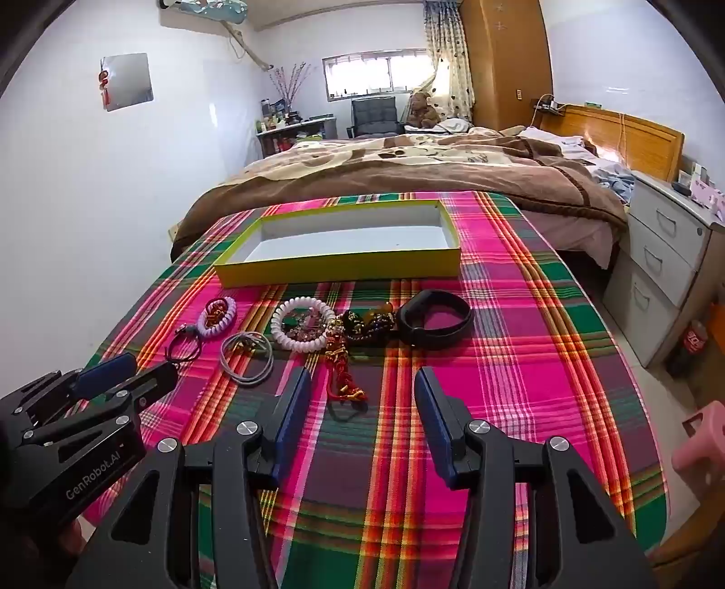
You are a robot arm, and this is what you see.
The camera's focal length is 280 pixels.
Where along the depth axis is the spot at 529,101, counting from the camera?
1485 millimetres
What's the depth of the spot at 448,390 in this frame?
179 millimetres
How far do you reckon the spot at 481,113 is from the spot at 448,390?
2813 millimetres
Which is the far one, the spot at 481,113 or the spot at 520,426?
the spot at 481,113
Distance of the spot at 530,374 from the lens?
174 millimetres
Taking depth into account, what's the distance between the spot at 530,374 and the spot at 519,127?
2375 millimetres
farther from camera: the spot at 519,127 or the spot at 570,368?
the spot at 519,127
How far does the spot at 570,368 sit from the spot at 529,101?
2461 millimetres
